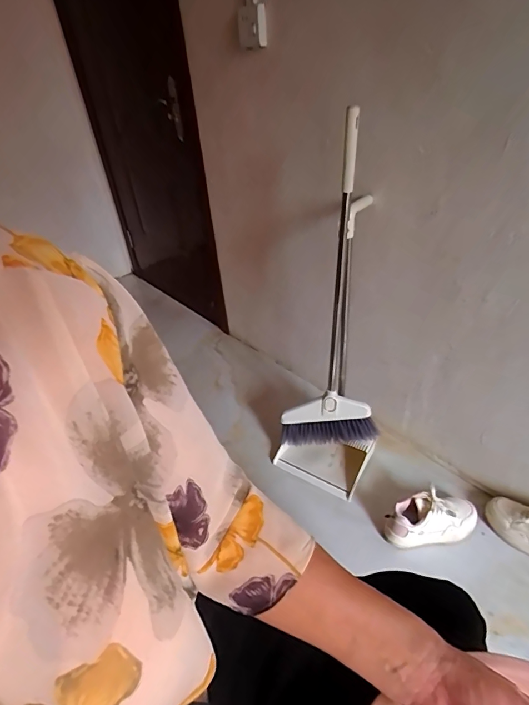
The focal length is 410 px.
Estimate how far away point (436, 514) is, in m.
1.024
